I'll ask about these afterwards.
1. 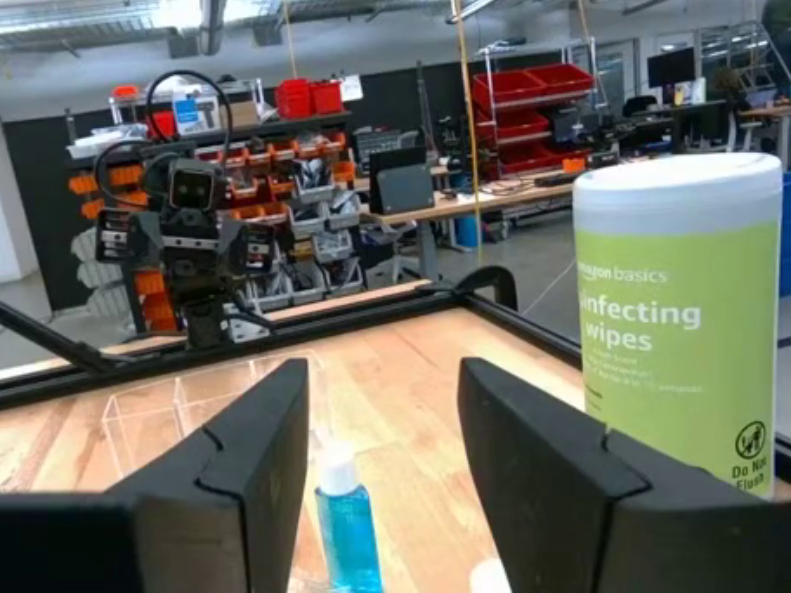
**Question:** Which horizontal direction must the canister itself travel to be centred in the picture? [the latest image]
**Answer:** left

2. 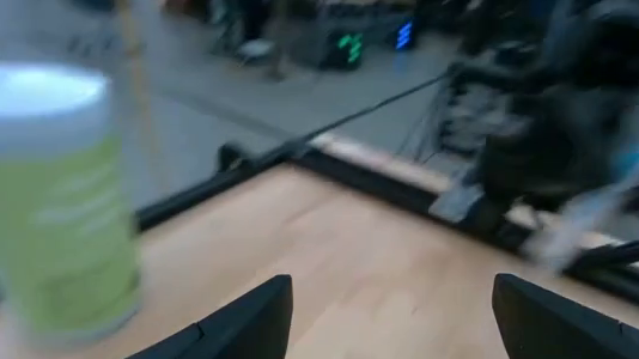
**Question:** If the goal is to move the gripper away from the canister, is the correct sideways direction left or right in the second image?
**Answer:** right

